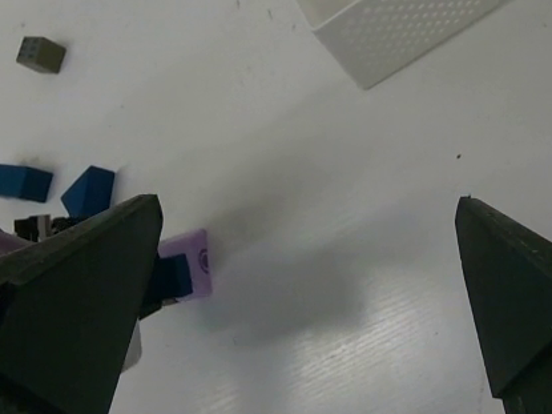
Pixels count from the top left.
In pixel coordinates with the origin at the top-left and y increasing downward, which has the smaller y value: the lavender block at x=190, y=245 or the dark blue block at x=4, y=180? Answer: the dark blue block
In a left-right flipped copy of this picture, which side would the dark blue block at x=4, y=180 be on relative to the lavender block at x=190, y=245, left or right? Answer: right
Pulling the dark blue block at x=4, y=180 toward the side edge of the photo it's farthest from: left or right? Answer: right
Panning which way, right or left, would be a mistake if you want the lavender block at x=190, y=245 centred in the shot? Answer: right
